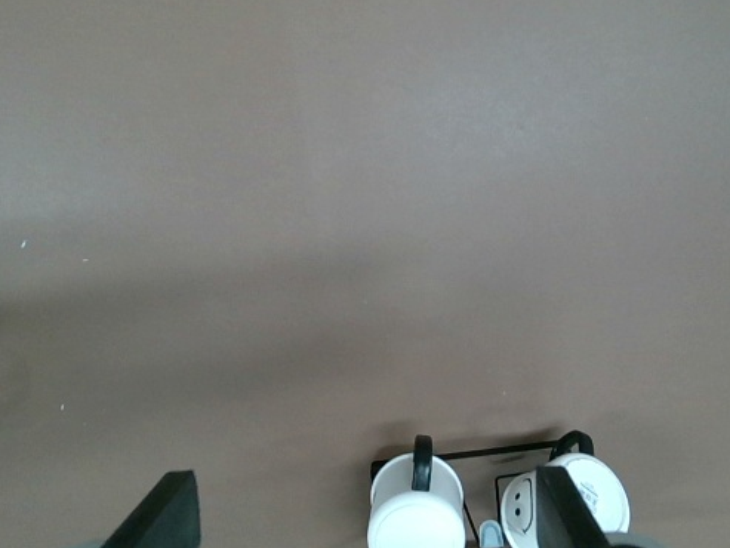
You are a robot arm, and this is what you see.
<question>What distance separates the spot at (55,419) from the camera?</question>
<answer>0.666 m</answer>
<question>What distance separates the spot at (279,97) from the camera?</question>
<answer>0.584 m</answer>
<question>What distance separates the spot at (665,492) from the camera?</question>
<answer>0.631 m</answer>
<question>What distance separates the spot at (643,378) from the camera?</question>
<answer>0.609 m</answer>
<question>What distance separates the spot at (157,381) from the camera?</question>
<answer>0.649 m</answer>
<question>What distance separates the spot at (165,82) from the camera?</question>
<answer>0.589 m</answer>
